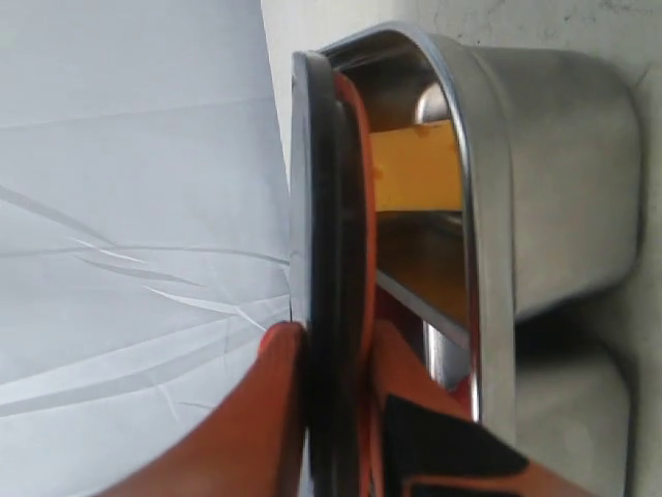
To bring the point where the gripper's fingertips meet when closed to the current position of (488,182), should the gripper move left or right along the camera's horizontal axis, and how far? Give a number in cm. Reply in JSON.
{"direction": "right", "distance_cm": 3.3}

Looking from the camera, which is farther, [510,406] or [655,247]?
[655,247]

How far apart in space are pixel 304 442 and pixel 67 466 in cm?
60.8

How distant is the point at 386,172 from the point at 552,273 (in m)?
0.08

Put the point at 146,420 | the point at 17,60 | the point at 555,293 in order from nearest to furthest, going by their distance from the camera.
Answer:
the point at 555,293 → the point at 17,60 → the point at 146,420

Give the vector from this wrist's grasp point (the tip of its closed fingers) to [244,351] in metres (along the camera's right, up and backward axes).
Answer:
(-0.106, -0.124, -0.512)

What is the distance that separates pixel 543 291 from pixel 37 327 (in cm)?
57.5

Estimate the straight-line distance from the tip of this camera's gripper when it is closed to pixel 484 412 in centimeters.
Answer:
3.6

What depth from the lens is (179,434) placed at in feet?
2.02

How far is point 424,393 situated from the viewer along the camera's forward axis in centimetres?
8.4

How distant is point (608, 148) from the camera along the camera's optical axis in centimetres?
13.3

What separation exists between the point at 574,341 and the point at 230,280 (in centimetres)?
49.6

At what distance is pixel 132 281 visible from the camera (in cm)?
58.5

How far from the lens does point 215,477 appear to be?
0.06 metres

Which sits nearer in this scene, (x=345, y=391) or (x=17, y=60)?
(x=345, y=391)

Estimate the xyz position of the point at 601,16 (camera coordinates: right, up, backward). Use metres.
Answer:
(0.079, 0.061, -0.150)

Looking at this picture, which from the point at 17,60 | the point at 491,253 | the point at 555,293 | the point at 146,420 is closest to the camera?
the point at 491,253

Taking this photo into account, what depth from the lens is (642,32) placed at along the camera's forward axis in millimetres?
139

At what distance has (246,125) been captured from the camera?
24.02 inches

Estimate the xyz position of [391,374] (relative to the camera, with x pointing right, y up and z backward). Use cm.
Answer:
(1.1, -2.6, -9.1)

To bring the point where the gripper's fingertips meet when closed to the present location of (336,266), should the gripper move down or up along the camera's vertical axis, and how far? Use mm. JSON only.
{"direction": "up", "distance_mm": 25}

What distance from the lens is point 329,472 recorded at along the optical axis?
0.09 metres

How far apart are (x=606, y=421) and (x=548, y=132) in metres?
0.09

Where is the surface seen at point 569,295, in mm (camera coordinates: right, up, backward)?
(64, -19, -137)

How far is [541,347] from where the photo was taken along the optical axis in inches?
6.20

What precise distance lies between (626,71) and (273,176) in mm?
504

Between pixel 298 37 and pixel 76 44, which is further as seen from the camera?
pixel 76 44
